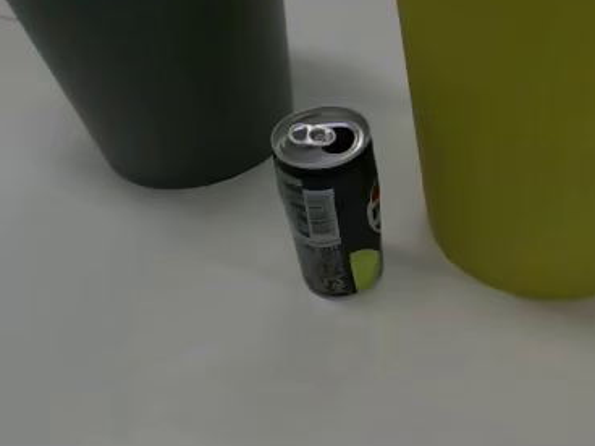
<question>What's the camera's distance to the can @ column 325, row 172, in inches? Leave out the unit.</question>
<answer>12.4</answer>
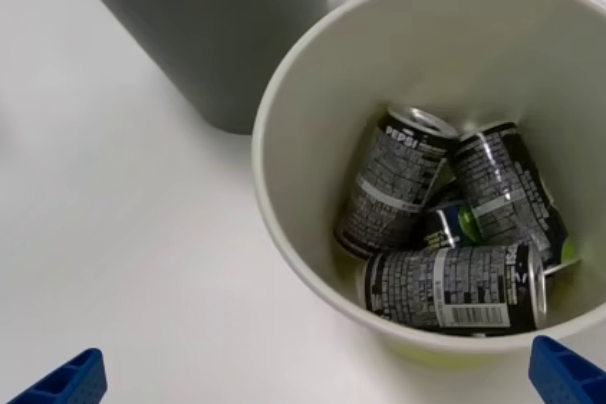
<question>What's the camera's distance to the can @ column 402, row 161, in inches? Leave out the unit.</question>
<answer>14.5</answer>
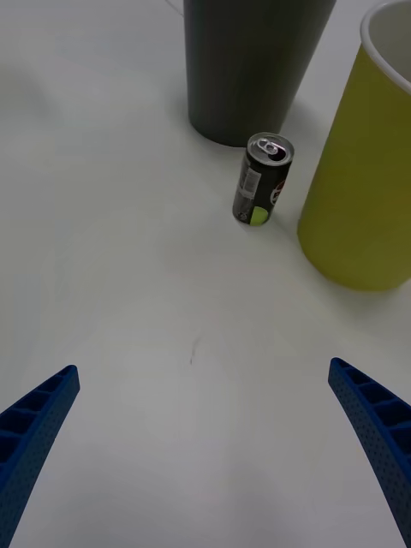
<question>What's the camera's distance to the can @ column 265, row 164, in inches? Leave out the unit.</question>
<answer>13.8</answer>
